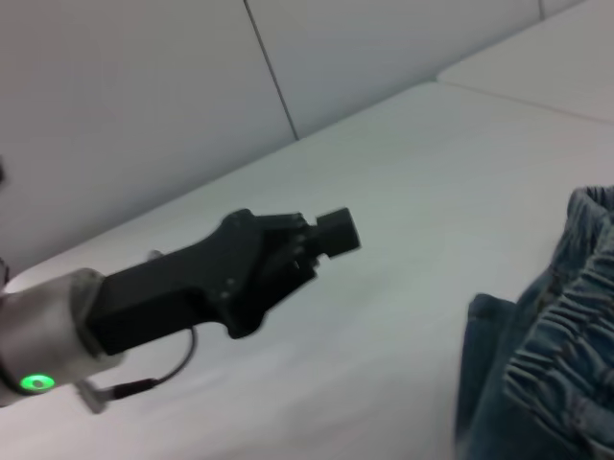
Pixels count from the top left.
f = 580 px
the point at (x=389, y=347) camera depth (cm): 37.3
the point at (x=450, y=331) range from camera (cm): 36.7
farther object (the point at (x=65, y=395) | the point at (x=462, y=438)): point at (x=65, y=395)
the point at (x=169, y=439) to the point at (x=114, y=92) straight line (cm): 46.0
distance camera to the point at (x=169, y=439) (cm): 37.1
